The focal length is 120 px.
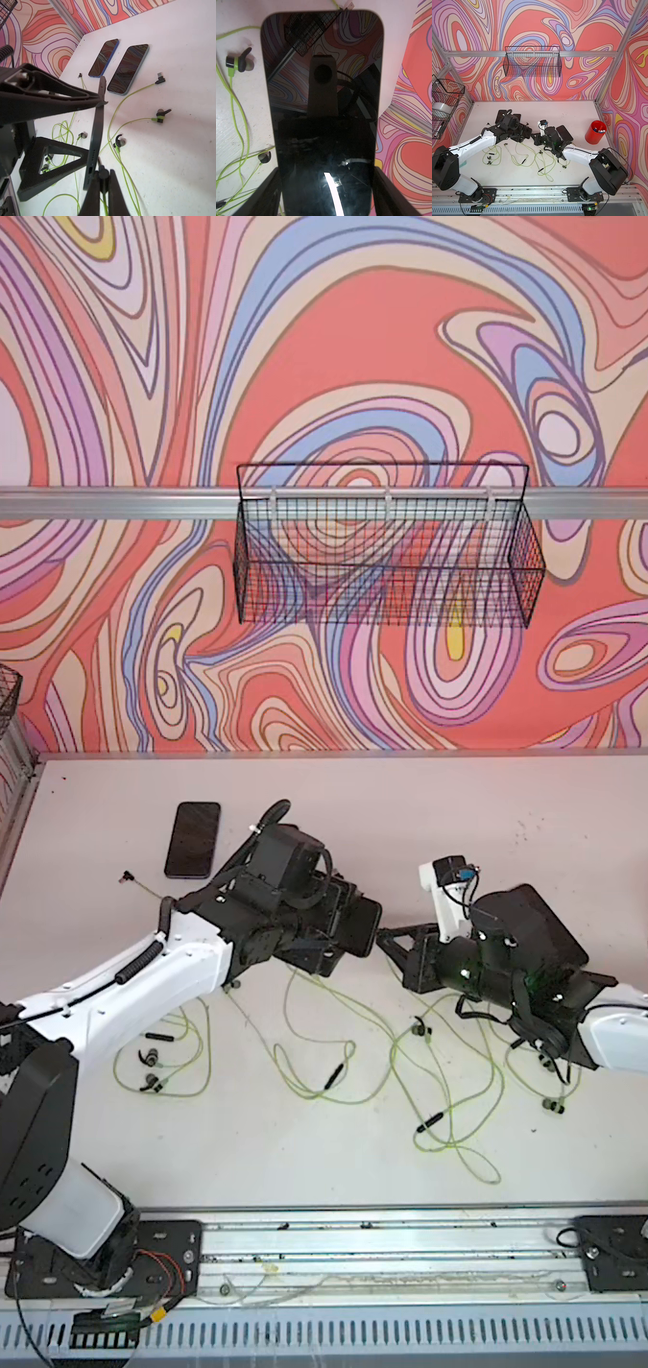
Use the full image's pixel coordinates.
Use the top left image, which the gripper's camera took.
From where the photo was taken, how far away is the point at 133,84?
31.0cm

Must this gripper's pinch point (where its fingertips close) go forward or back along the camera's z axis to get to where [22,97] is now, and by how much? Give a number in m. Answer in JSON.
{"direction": "back", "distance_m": 0.018}

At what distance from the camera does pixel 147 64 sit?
1.028 ft

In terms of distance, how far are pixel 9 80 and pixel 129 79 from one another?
0.267 meters

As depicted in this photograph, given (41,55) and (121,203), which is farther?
(41,55)

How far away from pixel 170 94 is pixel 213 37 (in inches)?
5.31

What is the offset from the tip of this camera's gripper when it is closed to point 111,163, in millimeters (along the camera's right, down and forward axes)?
(9, 56, 155)

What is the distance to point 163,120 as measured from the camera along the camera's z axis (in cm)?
23.0

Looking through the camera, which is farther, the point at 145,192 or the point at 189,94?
the point at 189,94

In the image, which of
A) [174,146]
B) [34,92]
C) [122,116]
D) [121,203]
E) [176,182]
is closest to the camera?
[121,203]

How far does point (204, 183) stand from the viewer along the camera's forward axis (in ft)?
0.538

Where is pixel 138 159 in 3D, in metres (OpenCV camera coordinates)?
(0.056, 0.088, 0.224)

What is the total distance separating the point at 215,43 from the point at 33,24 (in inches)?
26.79

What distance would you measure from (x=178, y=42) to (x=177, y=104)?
6.11 inches

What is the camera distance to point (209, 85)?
0.696 feet

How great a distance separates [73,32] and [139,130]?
2.220ft

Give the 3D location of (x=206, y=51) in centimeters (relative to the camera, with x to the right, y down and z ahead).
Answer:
(19.3, -10.4, 24.2)

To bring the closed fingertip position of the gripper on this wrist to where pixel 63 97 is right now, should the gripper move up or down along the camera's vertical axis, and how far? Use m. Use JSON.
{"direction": "up", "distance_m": 0.058}

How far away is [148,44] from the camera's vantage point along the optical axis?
1.129 ft

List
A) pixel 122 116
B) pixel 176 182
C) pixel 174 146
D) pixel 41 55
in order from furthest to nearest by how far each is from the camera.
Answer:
pixel 41 55 > pixel 122 116 > pixel 174 146 > pixel 176 182

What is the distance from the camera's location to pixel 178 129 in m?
0.209

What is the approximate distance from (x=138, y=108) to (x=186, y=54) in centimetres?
14.9

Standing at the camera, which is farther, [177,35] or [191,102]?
[177,35]

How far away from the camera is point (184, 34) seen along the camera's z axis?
0.948 feet

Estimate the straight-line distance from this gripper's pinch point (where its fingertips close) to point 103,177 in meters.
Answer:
0.013

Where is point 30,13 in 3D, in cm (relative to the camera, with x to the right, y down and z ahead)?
(-35.1, -39.6, 53.6)

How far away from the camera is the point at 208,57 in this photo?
23.4 centimetres
